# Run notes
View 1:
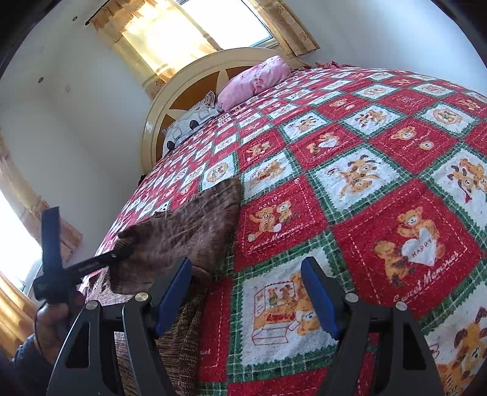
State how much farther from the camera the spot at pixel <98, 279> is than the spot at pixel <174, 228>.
5.6 in.
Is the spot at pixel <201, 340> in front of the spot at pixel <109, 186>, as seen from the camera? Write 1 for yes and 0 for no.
1
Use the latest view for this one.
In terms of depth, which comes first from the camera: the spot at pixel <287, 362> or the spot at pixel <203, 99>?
The spot at pixel <287, 362>.
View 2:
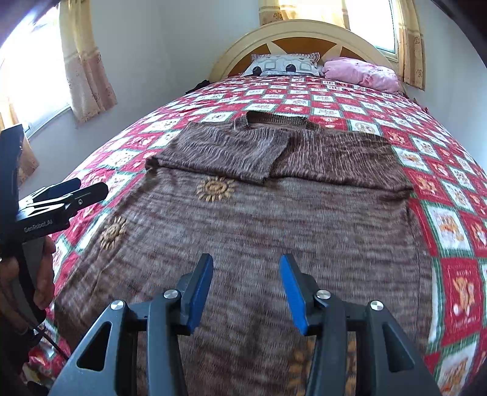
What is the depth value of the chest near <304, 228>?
6.7 in.
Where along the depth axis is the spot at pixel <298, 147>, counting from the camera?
11.3 in.
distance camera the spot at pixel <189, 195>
9.3 in.
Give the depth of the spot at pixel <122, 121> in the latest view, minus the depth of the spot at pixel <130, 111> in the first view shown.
-7.9 in.
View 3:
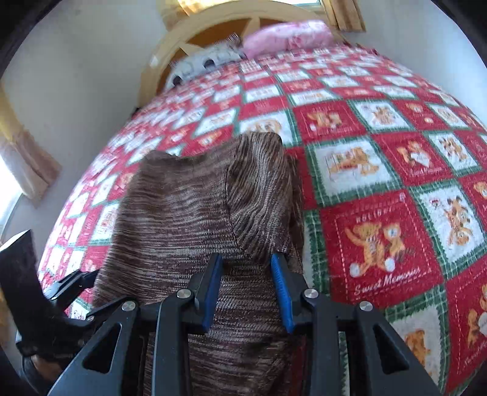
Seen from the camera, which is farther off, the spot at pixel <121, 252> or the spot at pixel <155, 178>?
The spot at pixel <155, 178>.
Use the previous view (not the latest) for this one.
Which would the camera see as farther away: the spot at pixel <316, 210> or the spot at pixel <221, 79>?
The spot at pixel <221, 79>.
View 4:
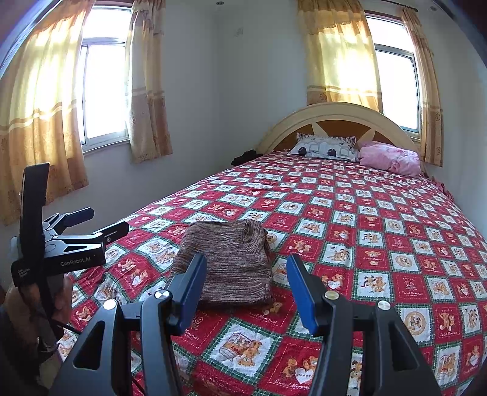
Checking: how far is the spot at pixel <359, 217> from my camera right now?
21.1 in.
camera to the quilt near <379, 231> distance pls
17.9 in.
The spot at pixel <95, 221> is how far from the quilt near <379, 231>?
64.3 in.
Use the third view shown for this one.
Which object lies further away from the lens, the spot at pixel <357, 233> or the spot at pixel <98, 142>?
The spot at pixel <98, 142>.
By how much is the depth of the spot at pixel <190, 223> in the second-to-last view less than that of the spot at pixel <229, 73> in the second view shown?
52.3 in.
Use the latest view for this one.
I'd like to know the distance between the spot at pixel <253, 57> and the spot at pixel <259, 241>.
86.7 in.
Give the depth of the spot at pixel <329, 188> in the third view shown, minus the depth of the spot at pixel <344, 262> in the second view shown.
0.9 in.
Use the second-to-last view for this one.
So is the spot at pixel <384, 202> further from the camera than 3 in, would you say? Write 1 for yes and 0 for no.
1
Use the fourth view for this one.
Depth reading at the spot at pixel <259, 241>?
15.9 in.
